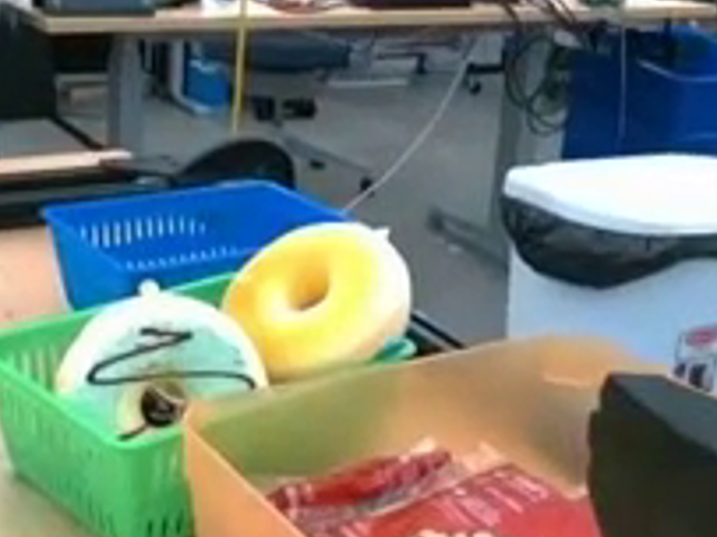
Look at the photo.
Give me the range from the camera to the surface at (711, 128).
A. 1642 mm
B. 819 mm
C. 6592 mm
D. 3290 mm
D. 3290 mm
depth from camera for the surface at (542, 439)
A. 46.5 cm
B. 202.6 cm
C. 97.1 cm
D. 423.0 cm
A. 46.5 cm
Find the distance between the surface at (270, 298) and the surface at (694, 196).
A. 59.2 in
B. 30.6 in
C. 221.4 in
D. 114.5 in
A. 59.2 in
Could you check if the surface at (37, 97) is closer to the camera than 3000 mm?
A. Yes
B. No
B. No
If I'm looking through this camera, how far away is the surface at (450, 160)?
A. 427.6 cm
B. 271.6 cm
A. 427.6 cm
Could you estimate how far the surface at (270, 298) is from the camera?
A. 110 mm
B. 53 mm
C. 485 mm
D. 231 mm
C. 485 mm
